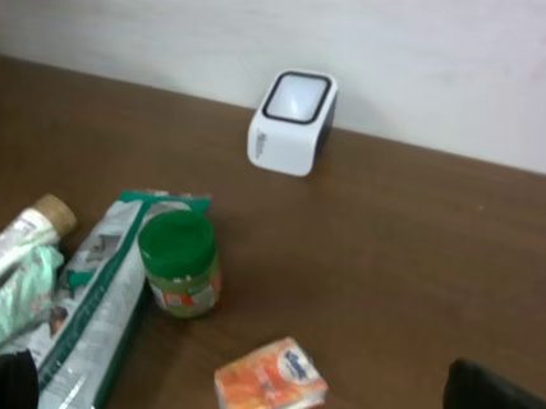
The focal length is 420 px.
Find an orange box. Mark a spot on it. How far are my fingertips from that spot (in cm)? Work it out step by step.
Where the fingertips would meet: pixel (229, 380), depth ~ 9.5 cm
Orange box: pixel (270, 382), depth ~ 32.3 cm
Ahead = object depth - fingertip depth = 32.3 - 9.5 = 22.8 cm
Right of the fingertips ~ 3.1 cm
Down from the fingertips ~ 8.5 cm
Straight-line distance = sqrt(ahead**2 + right**2 + down**2) = sqrt(22.8**2 + 3.1**2 + 8.5**2) = 24.5 cm
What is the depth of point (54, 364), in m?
0.347
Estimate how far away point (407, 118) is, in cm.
55.6
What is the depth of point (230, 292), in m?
0.421
